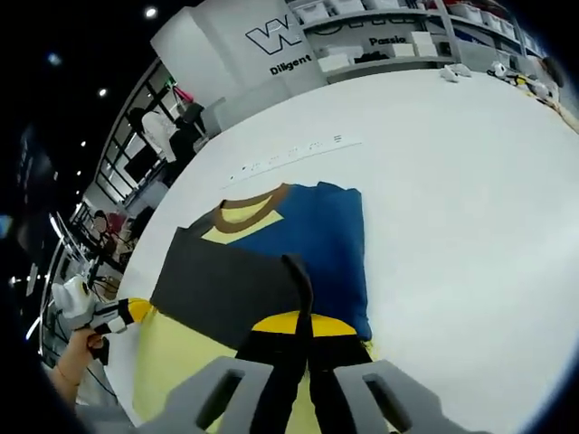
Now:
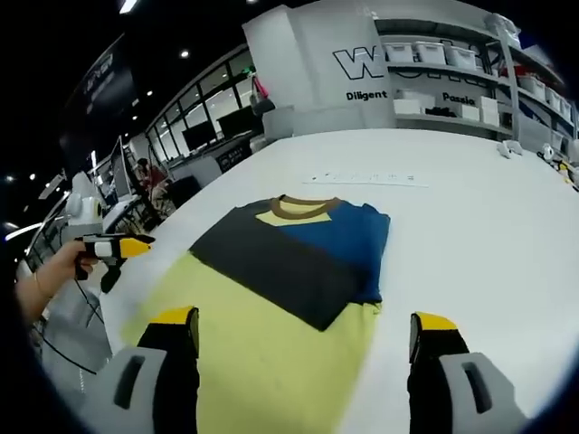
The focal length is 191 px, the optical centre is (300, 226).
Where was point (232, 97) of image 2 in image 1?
[161, 113]
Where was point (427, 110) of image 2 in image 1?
[356, 60]
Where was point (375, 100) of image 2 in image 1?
[301, 66]
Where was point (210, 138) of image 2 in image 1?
[153, 162]
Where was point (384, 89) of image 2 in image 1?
[307, 53]
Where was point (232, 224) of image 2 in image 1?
[169, 263]
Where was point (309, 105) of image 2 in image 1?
[236, 93]
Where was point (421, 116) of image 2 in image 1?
[351, 67]
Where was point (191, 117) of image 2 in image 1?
[130, 149]
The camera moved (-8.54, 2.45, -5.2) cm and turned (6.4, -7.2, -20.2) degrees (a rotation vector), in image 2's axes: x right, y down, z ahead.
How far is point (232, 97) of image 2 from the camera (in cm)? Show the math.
Match in image 1: (161, 113)
Lens distortion: too large to triangulate
Depth ≈ 298.4 cm
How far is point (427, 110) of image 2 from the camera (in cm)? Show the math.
Match in image 1: (356, 60)
Lens distortion: too large to triangulate
Depth ≈ 135.9 cm
